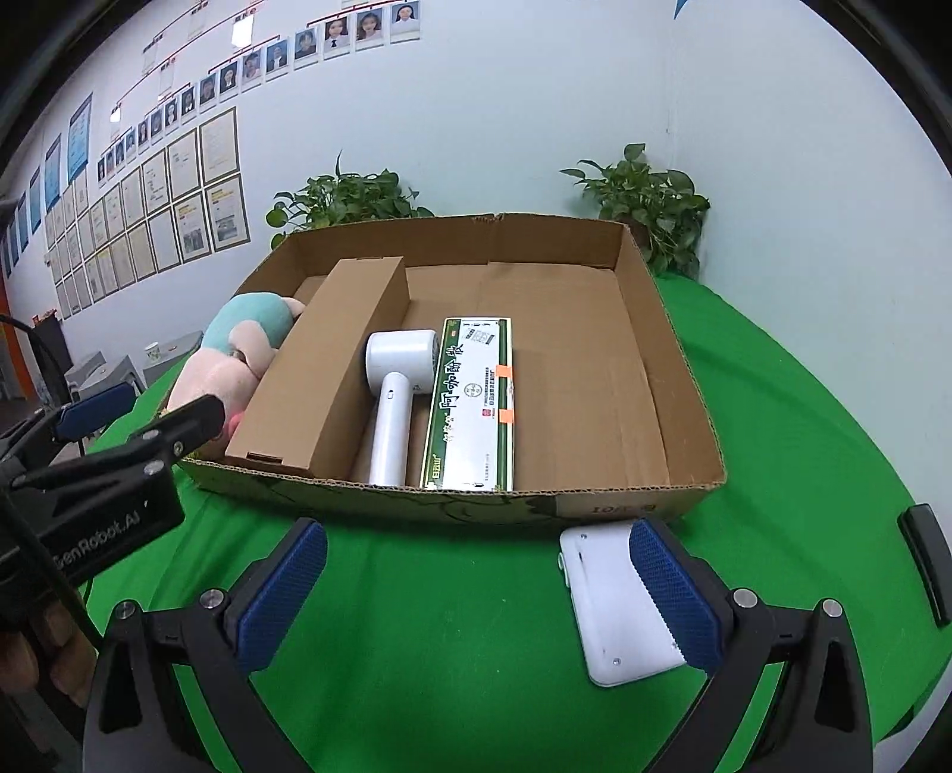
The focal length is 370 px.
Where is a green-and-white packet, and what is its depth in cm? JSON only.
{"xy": [476, 405], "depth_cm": 28.7}
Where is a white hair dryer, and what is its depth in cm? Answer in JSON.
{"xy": [396, 381], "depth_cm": 30.1}
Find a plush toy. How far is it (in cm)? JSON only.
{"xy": [238, 351], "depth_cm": 26.8}
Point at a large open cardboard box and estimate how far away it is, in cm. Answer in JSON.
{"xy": [673, 381], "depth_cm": 27.8}
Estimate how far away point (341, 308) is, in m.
0.334
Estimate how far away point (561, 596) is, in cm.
20.7
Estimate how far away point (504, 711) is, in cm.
15.1
